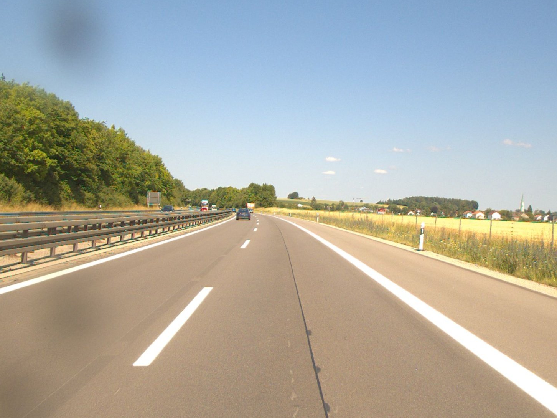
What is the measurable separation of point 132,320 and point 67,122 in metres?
73.8

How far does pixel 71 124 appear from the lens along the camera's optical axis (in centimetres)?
7774

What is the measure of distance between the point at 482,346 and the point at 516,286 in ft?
19.8

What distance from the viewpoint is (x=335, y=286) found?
12.1 meters

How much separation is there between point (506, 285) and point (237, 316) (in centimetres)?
638

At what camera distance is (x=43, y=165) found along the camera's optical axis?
65.6 metres

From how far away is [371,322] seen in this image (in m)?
8.28

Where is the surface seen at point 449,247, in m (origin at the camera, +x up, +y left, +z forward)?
(-1.45, -6.75, 24.19)

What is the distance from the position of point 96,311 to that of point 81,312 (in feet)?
1.00

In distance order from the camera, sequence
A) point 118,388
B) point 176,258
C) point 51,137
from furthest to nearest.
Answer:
1. point 51,137
2. point 176,258
3. point 118,388

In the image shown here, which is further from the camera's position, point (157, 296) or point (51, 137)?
point (51, 137)

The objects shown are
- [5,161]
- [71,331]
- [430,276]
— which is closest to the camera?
[71,331]

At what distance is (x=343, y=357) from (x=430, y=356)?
92 cm

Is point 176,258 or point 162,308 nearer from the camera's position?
point 162,308

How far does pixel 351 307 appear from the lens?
376 inches

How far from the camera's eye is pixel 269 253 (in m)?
20.9

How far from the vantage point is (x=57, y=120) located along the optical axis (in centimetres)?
7563

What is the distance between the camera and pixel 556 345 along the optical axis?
700 cm

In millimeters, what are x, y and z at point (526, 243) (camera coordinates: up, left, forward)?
(-930, -7052, 17422)

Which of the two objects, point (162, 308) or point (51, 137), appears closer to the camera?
point (162, 308)

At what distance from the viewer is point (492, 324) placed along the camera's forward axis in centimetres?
826

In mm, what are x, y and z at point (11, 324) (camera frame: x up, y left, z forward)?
(-1426, 3449, 8126)

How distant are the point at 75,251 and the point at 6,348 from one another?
13.3 m
